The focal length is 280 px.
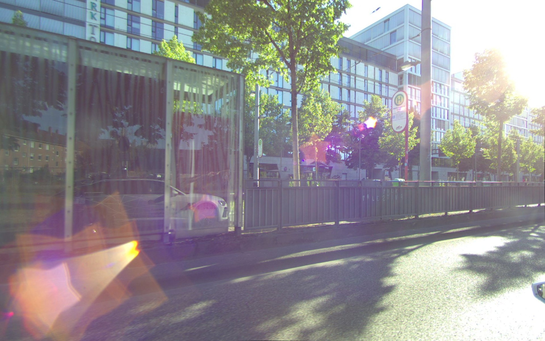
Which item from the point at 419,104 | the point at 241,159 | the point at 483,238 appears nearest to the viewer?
the point at 241,159

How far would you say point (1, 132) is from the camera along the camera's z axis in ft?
11.1

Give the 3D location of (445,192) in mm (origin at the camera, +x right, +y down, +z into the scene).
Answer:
(5102, 576, 8352)

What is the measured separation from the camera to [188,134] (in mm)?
4559

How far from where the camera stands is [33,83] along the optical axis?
355 centimetres

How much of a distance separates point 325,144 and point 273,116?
7857 mm

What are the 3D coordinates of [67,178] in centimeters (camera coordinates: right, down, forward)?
(-269, 8, 364)

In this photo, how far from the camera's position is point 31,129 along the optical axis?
11.6ft

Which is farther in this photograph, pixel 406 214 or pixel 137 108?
pixel 406 214

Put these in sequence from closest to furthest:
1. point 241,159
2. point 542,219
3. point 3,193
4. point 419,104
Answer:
point 3,193 → point 241,159 → point 419,104 → point 542,219

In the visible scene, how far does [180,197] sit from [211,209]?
557 millimetres

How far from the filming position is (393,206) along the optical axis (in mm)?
7004

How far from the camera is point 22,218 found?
3441 millimetres

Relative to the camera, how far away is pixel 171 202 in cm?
440

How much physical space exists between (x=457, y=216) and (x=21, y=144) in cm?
996

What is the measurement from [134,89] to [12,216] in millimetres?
2160

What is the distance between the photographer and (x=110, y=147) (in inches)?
157

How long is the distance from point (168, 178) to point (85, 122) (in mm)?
1336

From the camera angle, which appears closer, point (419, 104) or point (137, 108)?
point (137, 108)

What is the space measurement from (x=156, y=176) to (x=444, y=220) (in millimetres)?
7705

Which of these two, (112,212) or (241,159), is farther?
(241,159)

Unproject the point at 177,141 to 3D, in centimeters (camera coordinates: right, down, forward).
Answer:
(-155, -48, 449)

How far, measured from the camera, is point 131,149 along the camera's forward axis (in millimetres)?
4104
